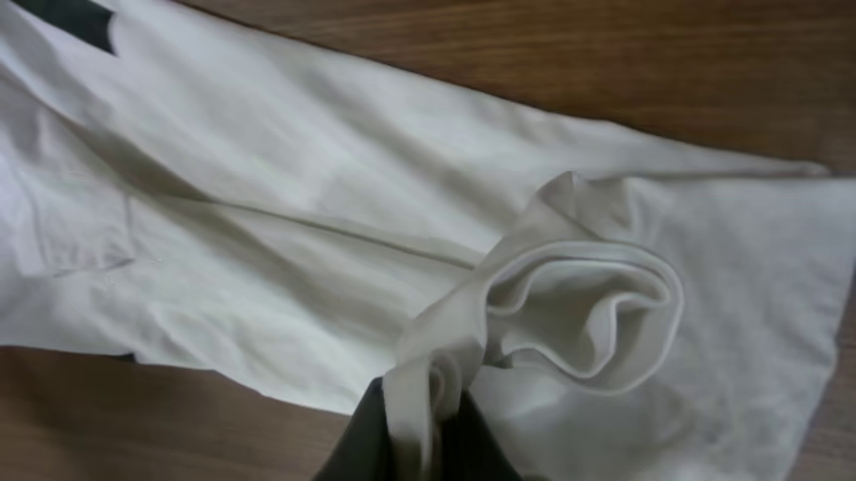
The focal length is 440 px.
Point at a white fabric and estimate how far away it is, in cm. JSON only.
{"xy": [265, 189], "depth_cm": 21.0}
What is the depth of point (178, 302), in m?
0.228
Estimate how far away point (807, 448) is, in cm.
18.0
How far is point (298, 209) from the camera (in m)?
0.207
